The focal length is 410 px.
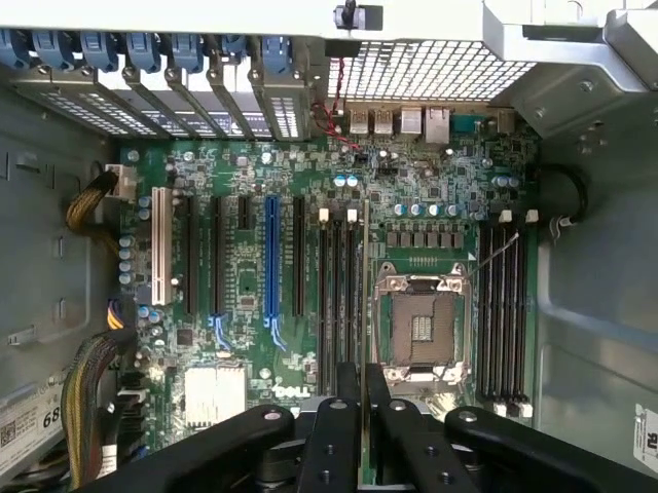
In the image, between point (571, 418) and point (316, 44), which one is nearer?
point (316, 44)

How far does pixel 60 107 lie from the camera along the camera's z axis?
230mm

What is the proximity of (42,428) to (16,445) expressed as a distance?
0.066 ft

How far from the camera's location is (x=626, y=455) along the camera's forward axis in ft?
0.73

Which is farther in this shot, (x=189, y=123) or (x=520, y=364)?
(x=520, y=364)

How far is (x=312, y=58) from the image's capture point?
0.21 meters

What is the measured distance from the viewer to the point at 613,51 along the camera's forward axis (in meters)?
0.18

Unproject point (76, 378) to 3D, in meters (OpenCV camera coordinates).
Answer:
(-0.140, 0.071, 0.223)

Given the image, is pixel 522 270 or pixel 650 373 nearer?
pixel 650 373

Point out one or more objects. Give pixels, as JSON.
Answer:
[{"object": "ram", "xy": [366, 266]}]

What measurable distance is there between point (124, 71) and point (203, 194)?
0.12 metres

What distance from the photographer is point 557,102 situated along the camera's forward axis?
0.737ft

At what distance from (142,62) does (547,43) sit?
0.18 meters

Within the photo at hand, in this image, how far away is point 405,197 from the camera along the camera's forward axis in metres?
0.31

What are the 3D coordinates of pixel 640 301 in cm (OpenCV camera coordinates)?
(16.8, 2.7, 21.5)

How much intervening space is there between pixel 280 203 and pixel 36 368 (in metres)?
0.18

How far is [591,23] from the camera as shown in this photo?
178 mm

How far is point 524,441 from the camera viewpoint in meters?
0.09
